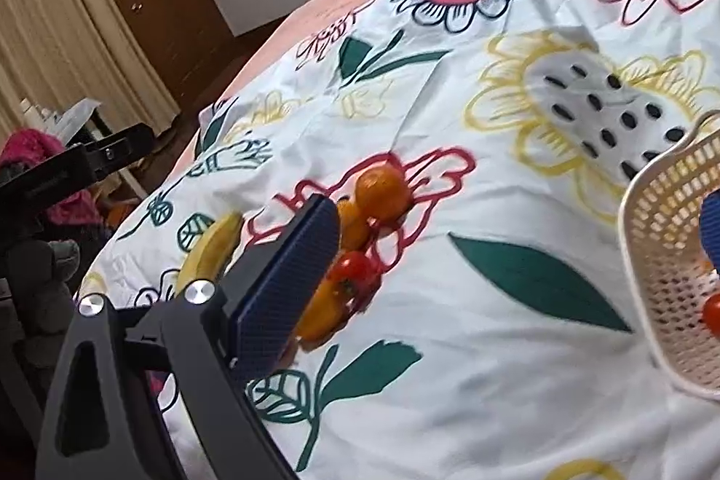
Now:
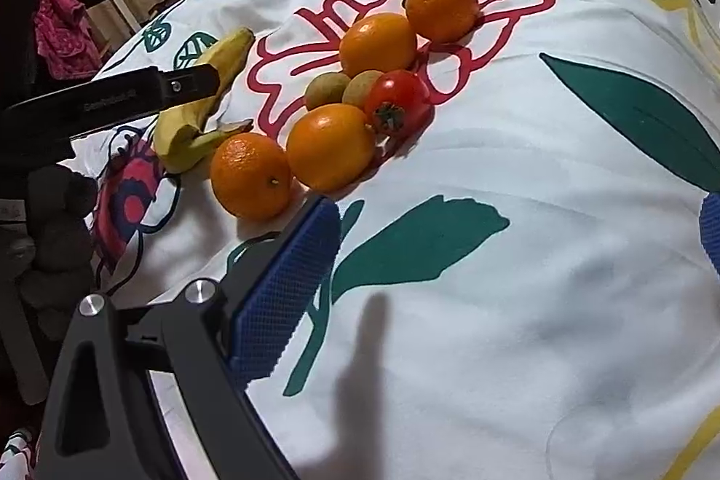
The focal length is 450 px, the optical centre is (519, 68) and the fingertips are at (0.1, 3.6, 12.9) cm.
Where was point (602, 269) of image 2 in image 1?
[479, 381]
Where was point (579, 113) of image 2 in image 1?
[471, 278]
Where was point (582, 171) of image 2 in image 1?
[470, 319]
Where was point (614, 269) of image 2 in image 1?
[488, 381]
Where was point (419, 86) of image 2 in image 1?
[368, 261]
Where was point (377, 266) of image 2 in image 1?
[346, 386]
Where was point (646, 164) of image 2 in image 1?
[516, 309]
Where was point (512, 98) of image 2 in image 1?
[428, 269]
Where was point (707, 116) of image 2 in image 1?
[583, 260]
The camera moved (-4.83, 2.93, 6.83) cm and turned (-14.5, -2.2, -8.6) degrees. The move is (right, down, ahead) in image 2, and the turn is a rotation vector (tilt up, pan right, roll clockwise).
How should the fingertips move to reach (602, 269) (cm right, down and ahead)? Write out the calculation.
Same point in image 1: (479, 381)
Lens distortion: too large to triangulate
Estimated depth ≈ 11.0 cm
Right of the camera ≈ 2.2 cm
Down from the camera ≈ 5.3 cm
Offset = (right, down, depth) − fingertips = (2.2, 5.3, 11.0) − (0.1, 3.6, 12.9) = (2.1, 1.7, -1.9) cm
Would closing now pinch that exact spot? maybe
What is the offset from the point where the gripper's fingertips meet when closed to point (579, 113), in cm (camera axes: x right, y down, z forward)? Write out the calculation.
Same point in image 1: (471, 278)
Lens distortion: too large to triangulate
Estimated depth ≈ 15.9 cm
Right of the camera = (x − centre x) × depth ÷ focal length = (579 − 519) × 15.9 ÷ 450 = 2.1 cm
Down from the camera = (y − centre y) × depth ÷ focal length = (113 − 68) × 15.9 ÷ 450 = 1.6 cm
Offset = (right, down, depth) − fingertips = (2.1, 1.6, 15.9) − (0.1, 3.6, 12.9) = (2.0, -2.0, 3.0) cm
Would closing now pinch that exact spot? no
